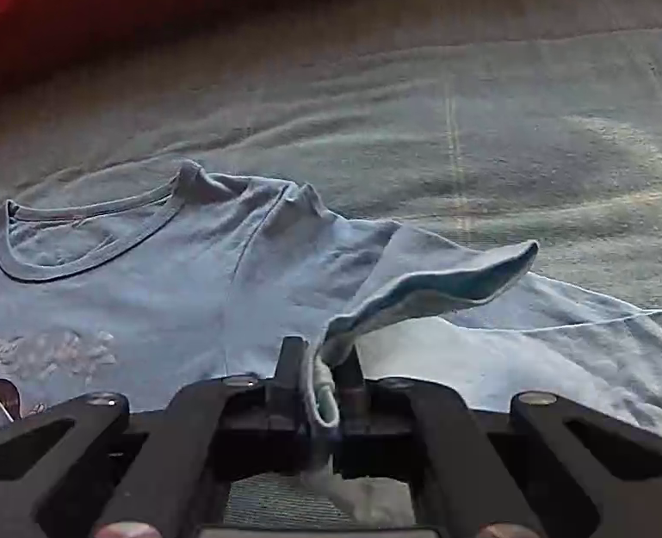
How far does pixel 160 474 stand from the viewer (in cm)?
7.2

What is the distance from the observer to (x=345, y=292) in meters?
0.345

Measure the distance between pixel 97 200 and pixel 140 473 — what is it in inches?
18.05

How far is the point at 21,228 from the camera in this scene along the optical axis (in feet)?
1.622

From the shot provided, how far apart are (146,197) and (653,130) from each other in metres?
0.364

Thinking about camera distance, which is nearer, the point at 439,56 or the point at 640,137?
the point at 640,137

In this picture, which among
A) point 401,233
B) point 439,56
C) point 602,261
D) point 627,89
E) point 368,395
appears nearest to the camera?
point 368,395

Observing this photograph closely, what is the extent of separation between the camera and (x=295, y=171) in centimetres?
43.6

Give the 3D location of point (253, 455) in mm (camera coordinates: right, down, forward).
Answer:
(-12, 29, 97)

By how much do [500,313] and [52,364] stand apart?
0.265m

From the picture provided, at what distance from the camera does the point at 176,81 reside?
599mm

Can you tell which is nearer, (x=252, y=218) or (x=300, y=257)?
(x=300, y=257)

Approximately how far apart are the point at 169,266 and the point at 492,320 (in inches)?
8.24

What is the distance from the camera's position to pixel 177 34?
671mm

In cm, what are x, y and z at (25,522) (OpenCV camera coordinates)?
(-3.2, 2.7, 5.8)

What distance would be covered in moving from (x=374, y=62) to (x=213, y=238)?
0.211 meters

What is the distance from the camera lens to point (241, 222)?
1.369ft

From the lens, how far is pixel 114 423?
85 millimetres

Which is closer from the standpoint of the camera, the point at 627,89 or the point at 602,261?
the point at 602,261

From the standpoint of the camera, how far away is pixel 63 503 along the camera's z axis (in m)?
0.067

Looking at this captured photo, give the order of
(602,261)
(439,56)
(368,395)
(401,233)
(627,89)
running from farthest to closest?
1. (439,56)
2. (627,89)
3. (401,233)
4. (602,261)
5. (368,395)

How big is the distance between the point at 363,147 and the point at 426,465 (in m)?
0.370

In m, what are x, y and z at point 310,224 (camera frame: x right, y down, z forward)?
(-0.012, -0.027, 0.387)
